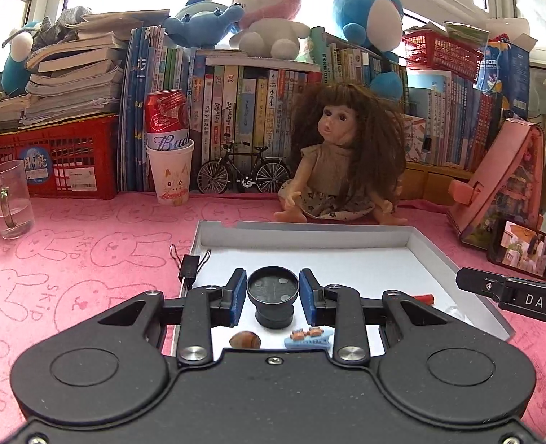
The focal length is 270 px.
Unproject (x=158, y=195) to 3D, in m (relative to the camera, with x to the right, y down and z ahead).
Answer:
(-0.186, -0.042, 0.407)

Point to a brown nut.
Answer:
(244,340)

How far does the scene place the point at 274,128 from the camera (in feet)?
1.566

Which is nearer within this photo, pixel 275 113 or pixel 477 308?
pixel 477 308

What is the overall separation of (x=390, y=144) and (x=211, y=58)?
1.062 ft

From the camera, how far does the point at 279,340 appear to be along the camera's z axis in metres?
0.207

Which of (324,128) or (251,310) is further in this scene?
(324,128)

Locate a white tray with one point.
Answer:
(413,242)

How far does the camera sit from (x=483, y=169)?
38.5 cm

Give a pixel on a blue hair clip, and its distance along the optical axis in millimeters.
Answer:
(307,338), 197 millimeters

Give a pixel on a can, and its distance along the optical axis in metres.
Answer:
[167,116], 0.338 metres

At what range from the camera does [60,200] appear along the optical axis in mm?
383

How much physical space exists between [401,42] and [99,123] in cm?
71.4

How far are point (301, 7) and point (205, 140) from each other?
357 millimetres

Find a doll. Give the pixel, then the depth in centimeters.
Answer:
(334, 156), 40.4 centimeters

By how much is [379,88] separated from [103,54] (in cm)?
49.9

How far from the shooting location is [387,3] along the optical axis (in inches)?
15.46

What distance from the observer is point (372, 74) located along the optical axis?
0.473m

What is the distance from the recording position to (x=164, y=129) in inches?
13.58

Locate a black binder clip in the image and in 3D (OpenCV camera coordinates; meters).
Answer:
[188, 265], at (-0.075, 0.039, 0.228)

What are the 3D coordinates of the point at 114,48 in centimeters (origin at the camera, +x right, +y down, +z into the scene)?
(-26.0, -27.8, 31.4)

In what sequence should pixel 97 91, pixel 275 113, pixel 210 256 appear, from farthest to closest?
pixel 275 113, pixel 97 91, pixel 210 256

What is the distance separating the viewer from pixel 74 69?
0.301 meters
